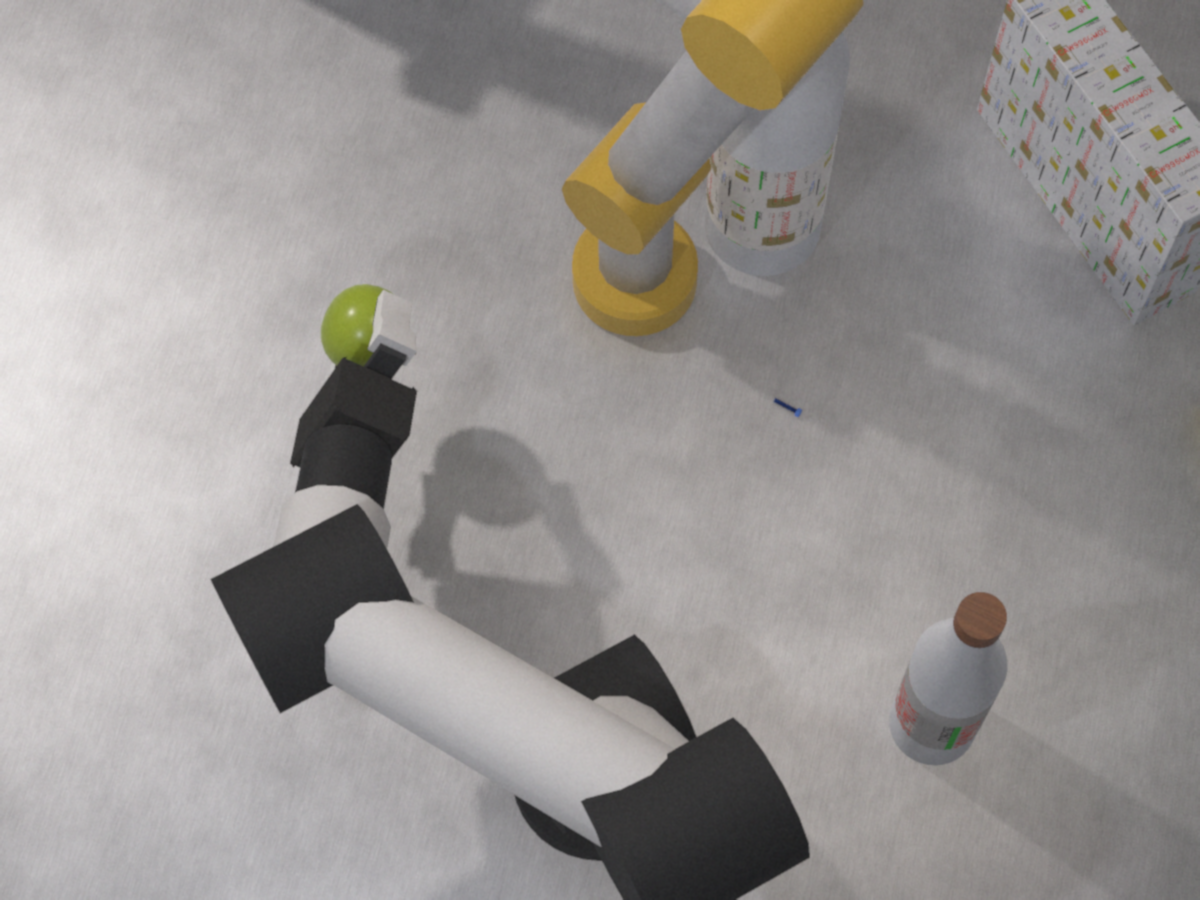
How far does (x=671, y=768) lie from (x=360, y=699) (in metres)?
0.20

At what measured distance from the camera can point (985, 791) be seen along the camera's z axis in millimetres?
1567

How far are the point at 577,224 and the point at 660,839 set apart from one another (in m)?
0.61

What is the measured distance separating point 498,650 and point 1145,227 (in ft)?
1.90

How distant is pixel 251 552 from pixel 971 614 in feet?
1.77

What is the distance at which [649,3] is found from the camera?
1.81 metres

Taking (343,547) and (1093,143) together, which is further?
(1093,143)

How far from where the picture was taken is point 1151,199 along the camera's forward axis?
158.0 centimetres

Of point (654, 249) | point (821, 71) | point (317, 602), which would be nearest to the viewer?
point (317, 602)

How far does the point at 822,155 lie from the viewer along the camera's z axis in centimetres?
158.1

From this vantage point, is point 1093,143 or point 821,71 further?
point 1093,143

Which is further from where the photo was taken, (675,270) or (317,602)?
(675,270)

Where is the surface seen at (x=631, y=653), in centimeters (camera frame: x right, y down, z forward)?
(2.0, 12.9, 146.0)

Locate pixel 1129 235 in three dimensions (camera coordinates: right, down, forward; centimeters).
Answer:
(37.7, -15.3, 163.7)

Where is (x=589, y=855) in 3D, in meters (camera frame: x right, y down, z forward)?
(-0.007, 0.270, 1.534)

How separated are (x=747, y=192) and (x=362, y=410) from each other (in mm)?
330

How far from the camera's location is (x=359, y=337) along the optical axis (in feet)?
5.05

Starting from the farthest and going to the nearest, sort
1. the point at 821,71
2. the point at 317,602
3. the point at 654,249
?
the point at 654,249, the point at 821,71, the point at 317,602

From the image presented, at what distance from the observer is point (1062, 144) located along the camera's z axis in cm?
166.6

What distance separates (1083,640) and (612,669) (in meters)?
0.36

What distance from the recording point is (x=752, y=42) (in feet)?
4.09

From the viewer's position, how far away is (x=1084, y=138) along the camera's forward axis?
1.63 m

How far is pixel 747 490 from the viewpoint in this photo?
1.65m
